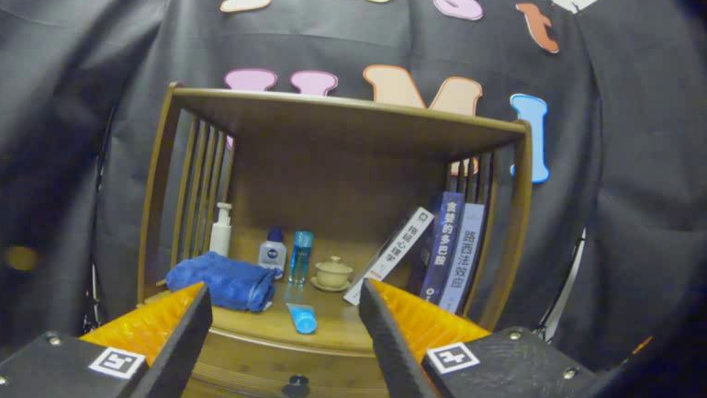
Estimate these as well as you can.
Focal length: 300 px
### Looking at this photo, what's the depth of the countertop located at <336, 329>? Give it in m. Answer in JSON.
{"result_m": 0.439}

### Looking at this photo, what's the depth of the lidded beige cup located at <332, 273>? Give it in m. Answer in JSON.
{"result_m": 0.600}

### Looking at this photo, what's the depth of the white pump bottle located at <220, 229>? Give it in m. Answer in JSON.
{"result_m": 0.595}

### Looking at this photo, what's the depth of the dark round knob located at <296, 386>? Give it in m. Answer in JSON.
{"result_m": 0.325}

